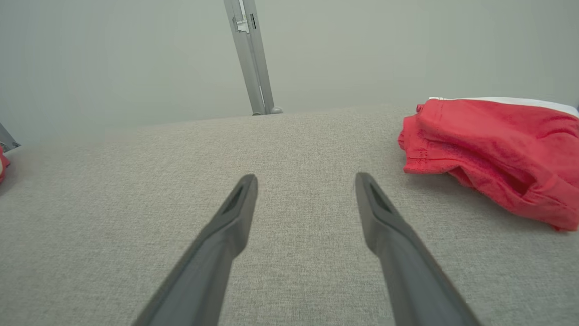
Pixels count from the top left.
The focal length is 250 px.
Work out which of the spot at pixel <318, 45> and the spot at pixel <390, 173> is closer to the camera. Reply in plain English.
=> In the depth comparison of the spot at pixel <318, 45> and the spot at pixel <390, 173>, the closer one is the spot at pixel <390, 173>.
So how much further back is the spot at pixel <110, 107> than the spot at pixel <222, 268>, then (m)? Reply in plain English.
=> The difference in camera distance, the spot at pixel <110, 107> minus the spot at pixel <222, 268>, is 0.763 m.
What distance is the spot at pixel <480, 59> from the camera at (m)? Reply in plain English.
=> Measured from the camera, the spot at pixel <480, 59> is 0.640 m away.
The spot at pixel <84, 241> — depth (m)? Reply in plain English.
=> By my estimate, the spot at pixel <84, 241> is 0.245 m from the camera.
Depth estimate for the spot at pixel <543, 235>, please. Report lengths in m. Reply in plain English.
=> The range from the camera to the spot at pixel <543, 235> is 0.184 m.
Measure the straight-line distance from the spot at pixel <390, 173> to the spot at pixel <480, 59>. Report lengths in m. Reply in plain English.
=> The segment joining the spot at pixel <390, 173> and the spot at pixel <480, 59> has a length of 0.630 m.
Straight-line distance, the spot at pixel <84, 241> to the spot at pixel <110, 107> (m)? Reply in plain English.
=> The spot at pixel <110, 107> lies at a distance from the spot at pixel <84, 241> of about 0.758 m.
